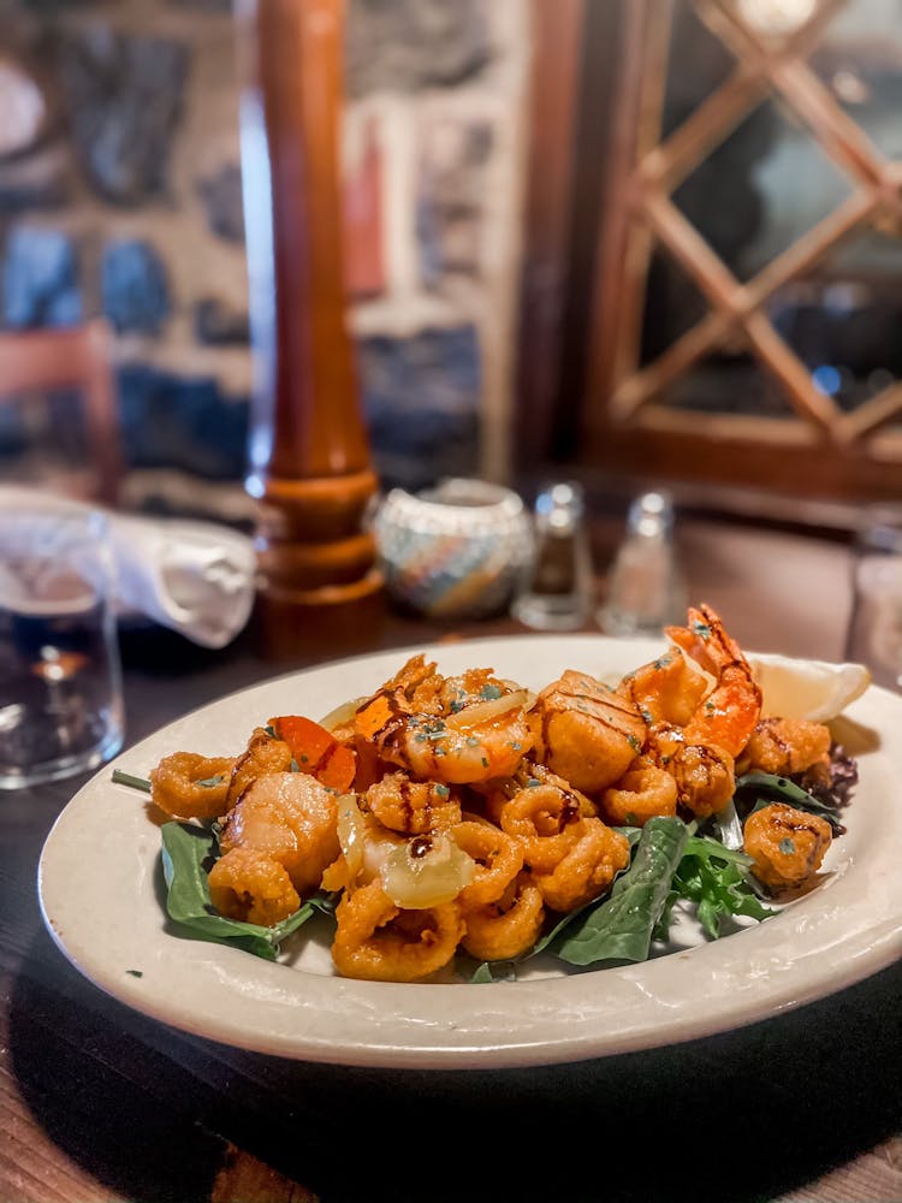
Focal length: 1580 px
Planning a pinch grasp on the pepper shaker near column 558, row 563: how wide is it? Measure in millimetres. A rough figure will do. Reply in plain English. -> From the image, the width of the pepper shaker near column 558, row 563 is estimated at 33 mm.
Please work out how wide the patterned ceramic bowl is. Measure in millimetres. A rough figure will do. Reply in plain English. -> The real-world width of the patterned ceramic bowl is close to 84 mm.
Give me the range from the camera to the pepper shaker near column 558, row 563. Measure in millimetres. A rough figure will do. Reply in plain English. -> The camera's distance to the pepper shaker near column 558, row 563 comes out to 889 mm.
